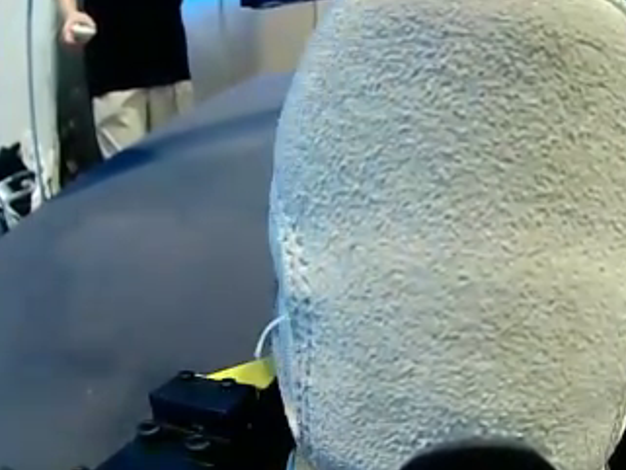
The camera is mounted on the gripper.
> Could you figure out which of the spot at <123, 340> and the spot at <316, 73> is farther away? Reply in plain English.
Probably the spot at <123, 340>.
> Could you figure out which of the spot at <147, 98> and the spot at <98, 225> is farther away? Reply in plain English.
Probably the spot at <147, 98>.
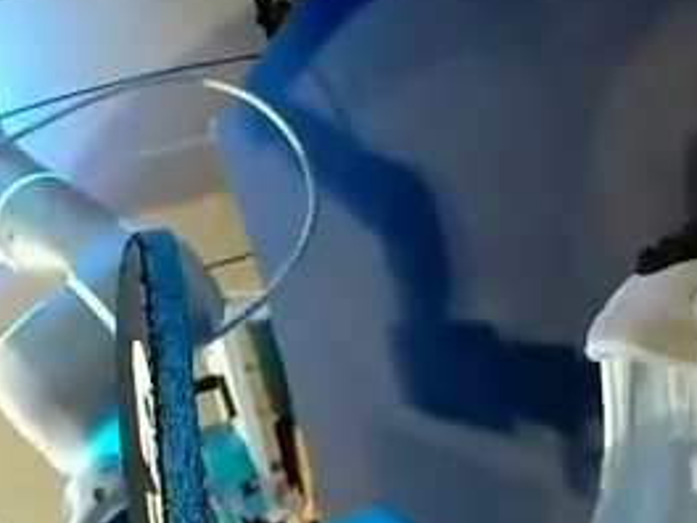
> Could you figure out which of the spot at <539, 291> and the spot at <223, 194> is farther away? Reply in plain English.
Probably the spot at <223, 194>.
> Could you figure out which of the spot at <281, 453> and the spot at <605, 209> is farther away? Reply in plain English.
Probably the spot at <281, 453>.
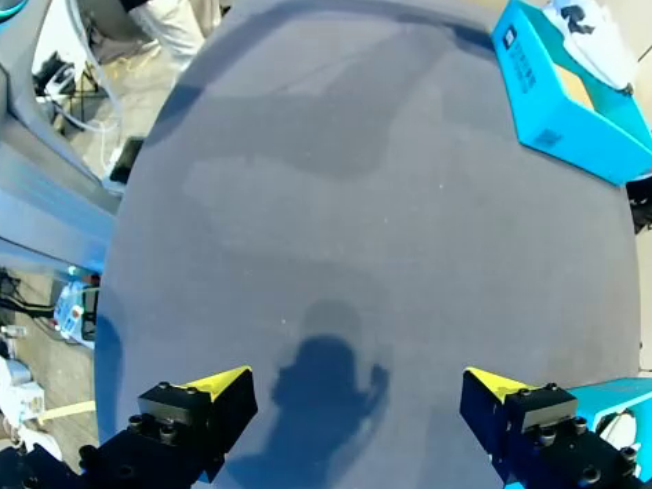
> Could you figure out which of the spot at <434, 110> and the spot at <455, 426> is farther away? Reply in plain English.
Probably the spot at <434, 110>.
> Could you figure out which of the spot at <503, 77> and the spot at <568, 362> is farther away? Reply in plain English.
Probably the spot at <503, 77>.
